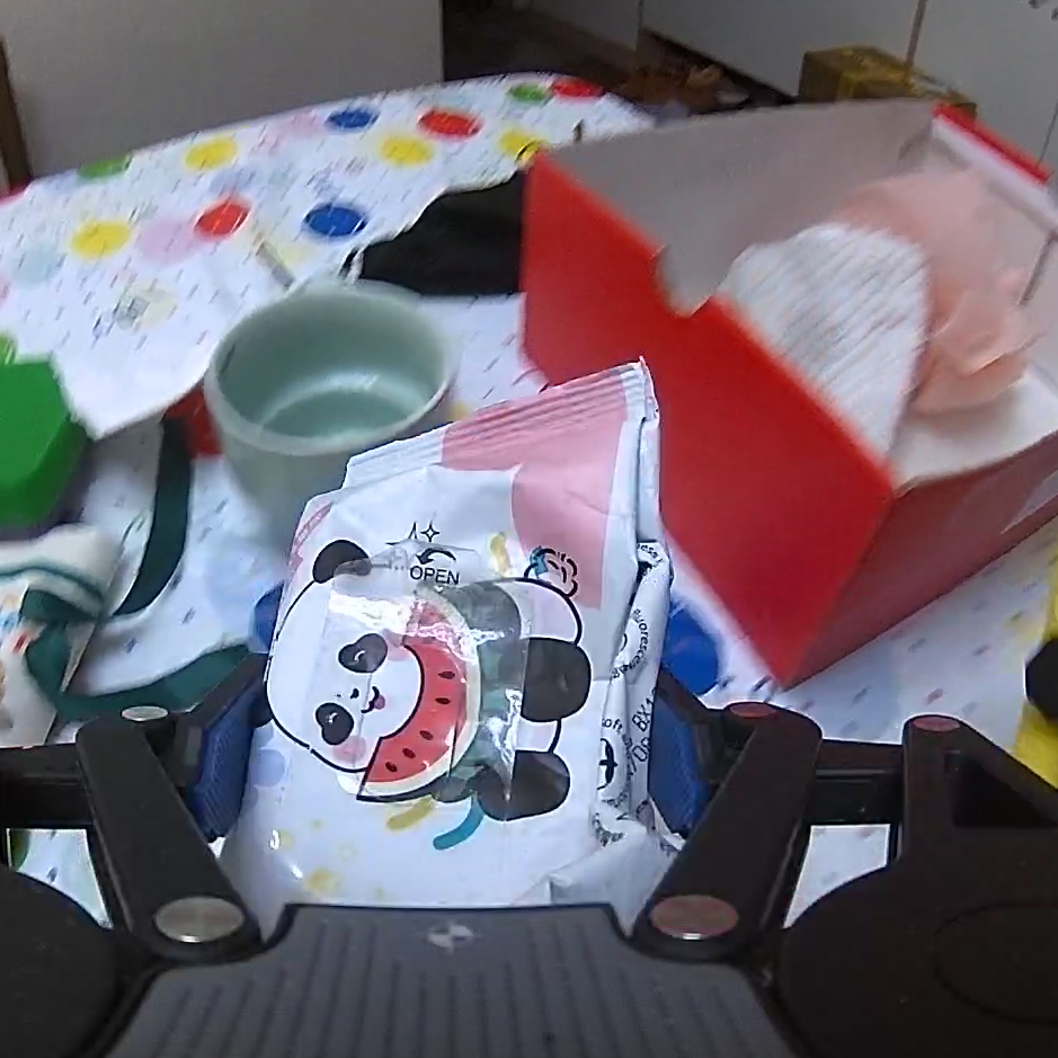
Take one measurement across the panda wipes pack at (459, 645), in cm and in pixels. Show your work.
Actual size ≈ 5.9 cm
Opposite edges: (272, 650), (662, 640)
Size in the image = sqrt((662 - 272)^2 + (650 - 640)^2) = 390 px
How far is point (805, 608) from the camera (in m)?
0.244
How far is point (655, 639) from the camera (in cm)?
12.0
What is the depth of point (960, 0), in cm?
141.4
